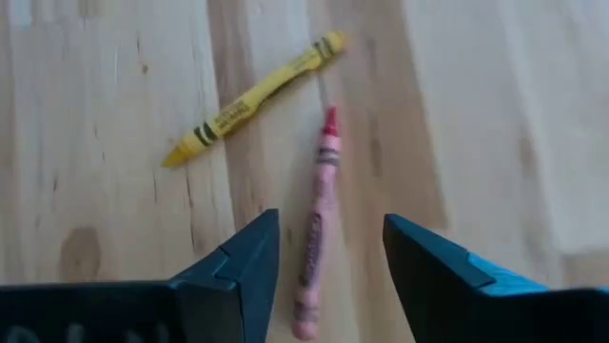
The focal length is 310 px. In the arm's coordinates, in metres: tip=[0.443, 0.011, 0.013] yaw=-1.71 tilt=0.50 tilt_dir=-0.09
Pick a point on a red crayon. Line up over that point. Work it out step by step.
Red crayon: at (318, 229)
Going straight down, the gripper lands at: (336, 223)
Gap right in the image ≈ -0.008 m
Gap up in the image ≈ -0.002 m
Image right, in the arm's axes = (cos(yaw), sin(yaw)) = (cos(-1.71), sin(-1.71)) = (-0.139, -0.990)
Image up, in the arm's axes = (-sin(yaw), cos(yaw)) = (0.990, -0.139)
Move = gap right × image right + gap up × image up = -0.008 × (-0.139, -0.990) + (-0.002) × (0.990, -0.139) = (-0.001, 0.008) m
Target = tip + move = (0.443, 0.011) + (-0.001, 0.008) = (0.442, 0.019) m
Distance to move = √((-0.001)² + 0.008²) = 0.008 m
Lined up before moving (within 0.02 m)? 0.008 < 0.02, so yes
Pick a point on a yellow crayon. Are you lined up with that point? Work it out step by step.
Yellow crayon: at (253, 99)
Going straight down, the gripper lands at: (336, 223)
Gap right in the image ≈ -0.035 m
Gap up in the image ≈ 0.051 m
Image right, in the arm's axes = (cos(yaw), sin(yaw)) = (cos(-1.71), sin(-1.71)) = (-0.139, -0.990)
Image up, in the arm's axes = (-sin(yaw), cos(yaw)) = (0.990, -0.139)
Move = gap right × image right + gap up × image up = -0.035 × (-0.139, -0.990) + 0.051 × (0.990, -0.139) = (0.055, 0.028) m
Target = tip + move = (0.443, 0.011) + (0.055, 0.028) = (0.498, 0.039) m
Distance to move = √(0.055² + 0.028²) = 0.062 m
Lined up (within 0.02 m)? 0.062 ≥ 0.02, so no
